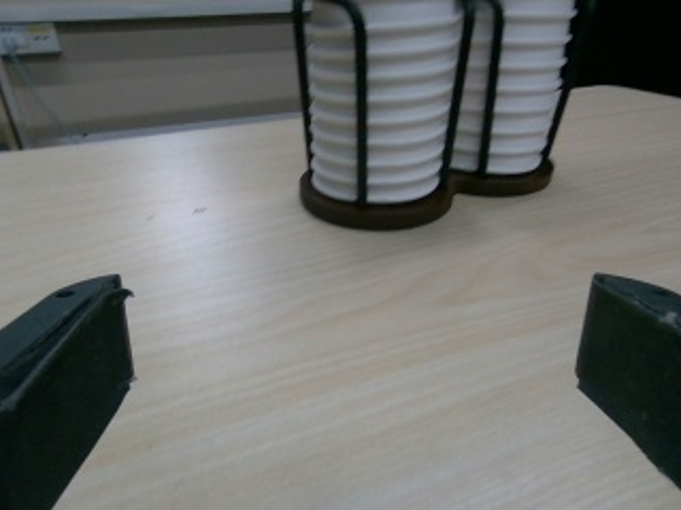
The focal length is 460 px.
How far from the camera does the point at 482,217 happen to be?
30.9cm

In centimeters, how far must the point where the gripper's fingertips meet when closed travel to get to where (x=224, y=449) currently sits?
7.8

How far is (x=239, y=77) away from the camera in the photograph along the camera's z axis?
4.972 feet

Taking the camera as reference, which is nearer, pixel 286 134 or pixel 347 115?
pixel 347 115

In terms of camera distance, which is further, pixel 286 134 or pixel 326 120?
pixel 286 134

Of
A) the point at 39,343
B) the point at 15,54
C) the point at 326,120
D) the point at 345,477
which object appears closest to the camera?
the point at 39,343

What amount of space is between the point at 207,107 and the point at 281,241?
55.41 inches

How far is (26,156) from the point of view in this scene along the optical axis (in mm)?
402

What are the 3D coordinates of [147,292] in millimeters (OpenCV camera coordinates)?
(-95, 18, 222)

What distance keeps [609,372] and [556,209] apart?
26.5cm

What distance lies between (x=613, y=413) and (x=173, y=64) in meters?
1.593

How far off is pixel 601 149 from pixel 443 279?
0.304 meters

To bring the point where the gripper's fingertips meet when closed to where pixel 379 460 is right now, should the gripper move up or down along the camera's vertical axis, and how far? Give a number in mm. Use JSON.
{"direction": "down", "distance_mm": 58}

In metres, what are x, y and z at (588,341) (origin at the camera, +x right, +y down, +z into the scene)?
(0.047, 0.016, 0.090)

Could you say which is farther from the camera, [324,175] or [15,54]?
[15,54]

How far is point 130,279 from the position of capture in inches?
9.10

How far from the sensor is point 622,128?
1.721 ft

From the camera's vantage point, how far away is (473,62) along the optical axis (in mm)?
300

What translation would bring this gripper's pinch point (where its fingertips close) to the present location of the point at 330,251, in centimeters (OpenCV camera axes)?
(-1.0, -0.9, 14.9)

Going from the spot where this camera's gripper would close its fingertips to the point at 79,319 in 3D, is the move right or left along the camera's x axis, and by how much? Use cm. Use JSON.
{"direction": "left", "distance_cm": 4.5}

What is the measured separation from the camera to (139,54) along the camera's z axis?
1384 mm

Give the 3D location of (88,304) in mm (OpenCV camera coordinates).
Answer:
(-42, 8, 75)

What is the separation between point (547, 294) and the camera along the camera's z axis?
23.4cm

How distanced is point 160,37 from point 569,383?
1539mm

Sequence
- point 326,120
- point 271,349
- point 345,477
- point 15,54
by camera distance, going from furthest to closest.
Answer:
1. point 15,54
2. point 326,120
3. point 271,349
4. point 345,477

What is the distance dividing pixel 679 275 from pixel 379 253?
160mm

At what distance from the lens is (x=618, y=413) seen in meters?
0.083
